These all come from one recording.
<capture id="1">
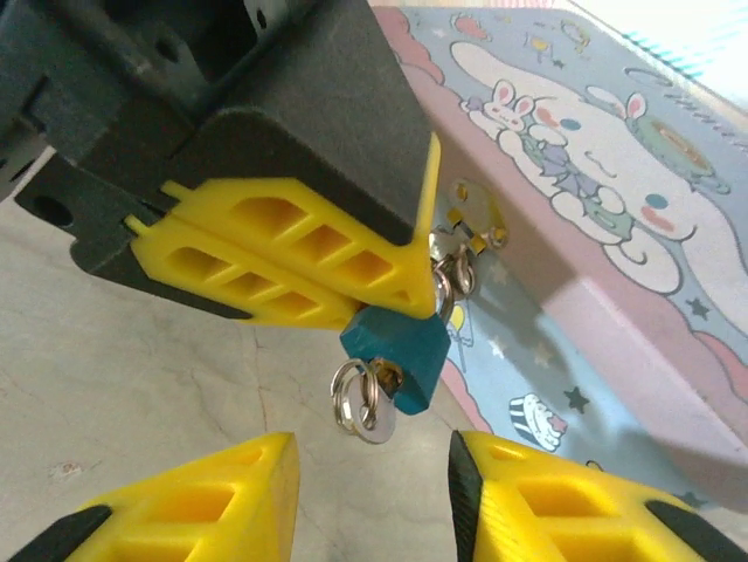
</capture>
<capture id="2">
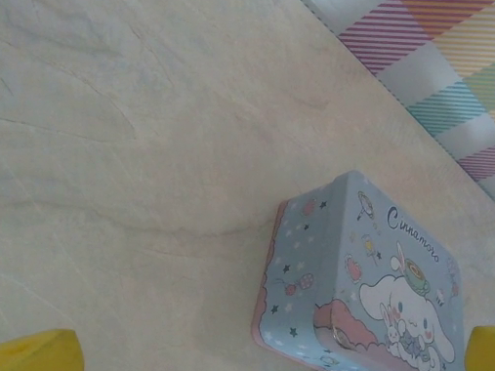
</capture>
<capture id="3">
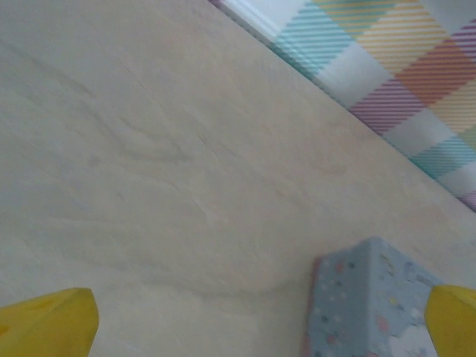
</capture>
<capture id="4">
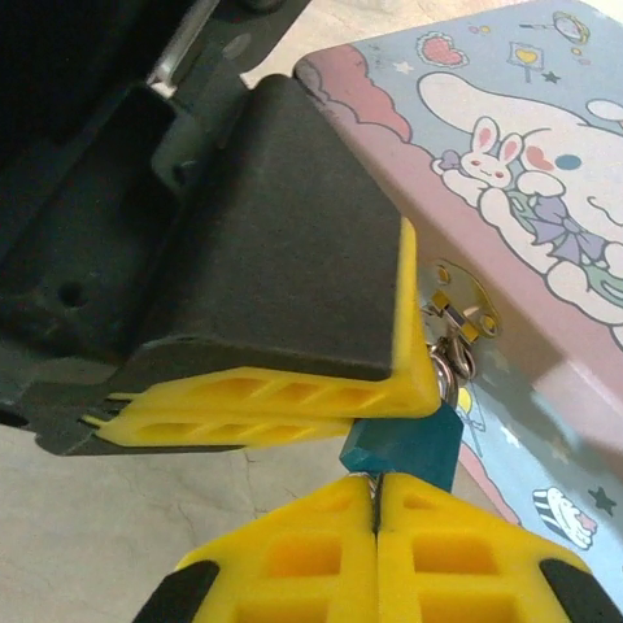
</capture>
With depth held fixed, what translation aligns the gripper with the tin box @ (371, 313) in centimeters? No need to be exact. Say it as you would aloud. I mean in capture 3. nine centimetres right and fourteen centimetres down
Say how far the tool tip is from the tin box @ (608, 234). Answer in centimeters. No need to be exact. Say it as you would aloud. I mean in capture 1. eight centimetres
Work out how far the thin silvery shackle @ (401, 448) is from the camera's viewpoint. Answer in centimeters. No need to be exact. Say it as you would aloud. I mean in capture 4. ten centimetres
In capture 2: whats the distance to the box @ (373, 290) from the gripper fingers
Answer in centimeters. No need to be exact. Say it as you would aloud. eighteen centimetres
